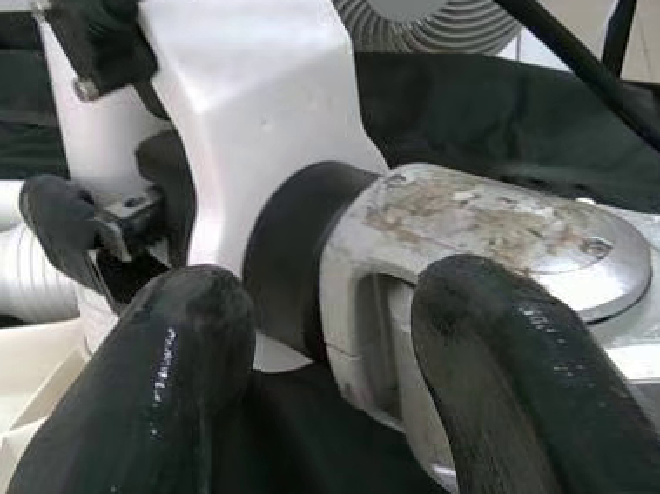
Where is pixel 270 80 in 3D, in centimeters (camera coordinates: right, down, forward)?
(-1.3, -3.5, 14.8)

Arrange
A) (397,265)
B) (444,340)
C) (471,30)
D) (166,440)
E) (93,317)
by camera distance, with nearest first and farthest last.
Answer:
(166,440) < (444,340) < (397,265) < (93,317) < (471,30)

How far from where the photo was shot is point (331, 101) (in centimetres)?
15.7

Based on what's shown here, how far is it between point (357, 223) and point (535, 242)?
0.032 m

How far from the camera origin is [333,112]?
15.8 cm

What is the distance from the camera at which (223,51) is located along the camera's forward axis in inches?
5.62

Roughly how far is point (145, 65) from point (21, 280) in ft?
0.673

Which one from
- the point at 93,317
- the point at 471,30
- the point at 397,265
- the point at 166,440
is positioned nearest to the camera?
the point at 166,440

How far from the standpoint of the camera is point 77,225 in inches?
7.30

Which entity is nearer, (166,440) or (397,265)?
(166,440)

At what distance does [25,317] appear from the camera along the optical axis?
1.048 feet

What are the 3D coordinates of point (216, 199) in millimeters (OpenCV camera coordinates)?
(-24, -10, 147)

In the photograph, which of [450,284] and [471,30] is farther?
[471,30]

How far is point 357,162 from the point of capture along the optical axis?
16.5 cm

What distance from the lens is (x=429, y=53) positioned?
1.659ft

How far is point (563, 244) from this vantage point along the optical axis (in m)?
0.122

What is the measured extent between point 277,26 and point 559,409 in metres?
0.109

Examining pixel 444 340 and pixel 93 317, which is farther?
pixel 93 317

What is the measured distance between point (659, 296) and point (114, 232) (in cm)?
12.0

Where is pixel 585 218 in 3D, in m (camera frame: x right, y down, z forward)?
(0.043, -0.005, 0.125)

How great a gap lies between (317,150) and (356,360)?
4.9cm

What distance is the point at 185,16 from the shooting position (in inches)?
5.50

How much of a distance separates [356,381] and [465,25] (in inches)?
16.20
